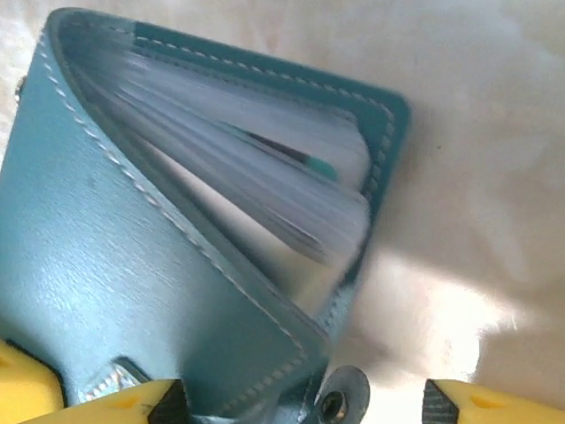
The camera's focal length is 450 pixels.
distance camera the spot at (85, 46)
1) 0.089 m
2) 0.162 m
1) 0.089 m
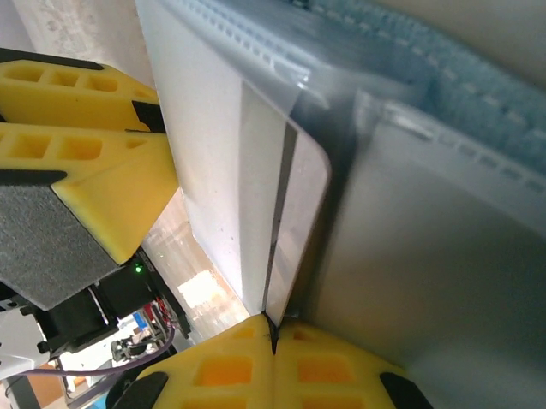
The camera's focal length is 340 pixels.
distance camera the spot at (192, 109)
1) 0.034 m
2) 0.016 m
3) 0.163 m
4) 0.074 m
4) 0.074 m
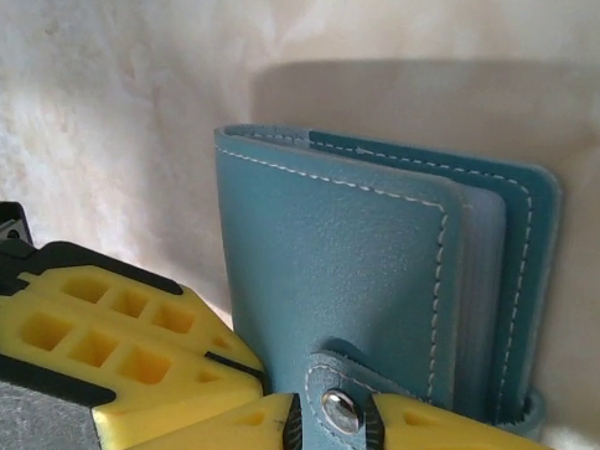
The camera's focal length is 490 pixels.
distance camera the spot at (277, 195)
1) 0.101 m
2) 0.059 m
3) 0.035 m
1) 0.101 m
